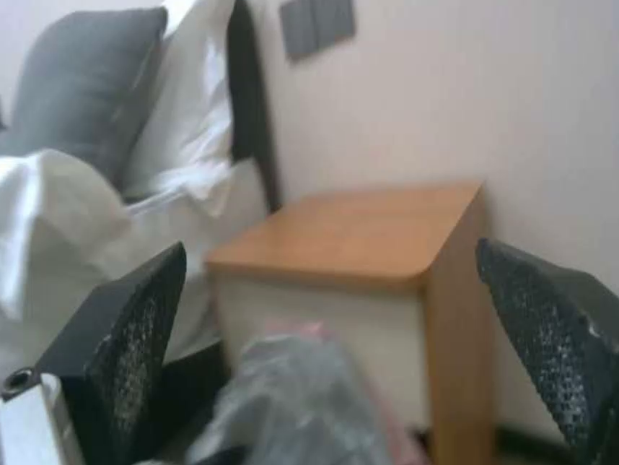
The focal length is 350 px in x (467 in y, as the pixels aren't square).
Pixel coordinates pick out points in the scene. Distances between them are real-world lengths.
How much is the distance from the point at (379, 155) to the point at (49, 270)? 58.1cm
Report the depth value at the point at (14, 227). 30.3cm
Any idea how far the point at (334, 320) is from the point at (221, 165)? 25.8cm
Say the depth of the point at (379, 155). 73.5cm
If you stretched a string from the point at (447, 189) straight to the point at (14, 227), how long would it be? 61.2cm
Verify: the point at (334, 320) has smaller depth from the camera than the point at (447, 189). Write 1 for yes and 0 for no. 1
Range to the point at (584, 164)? 54.9cm
